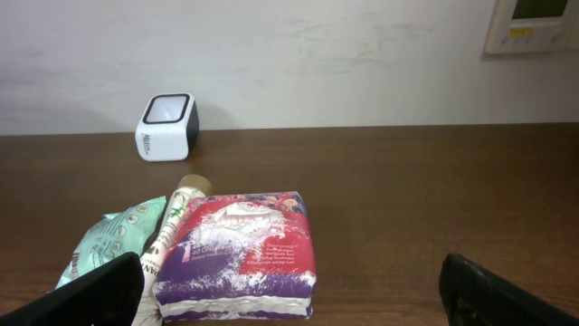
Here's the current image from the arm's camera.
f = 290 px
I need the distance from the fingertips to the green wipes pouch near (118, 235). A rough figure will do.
0.27 m
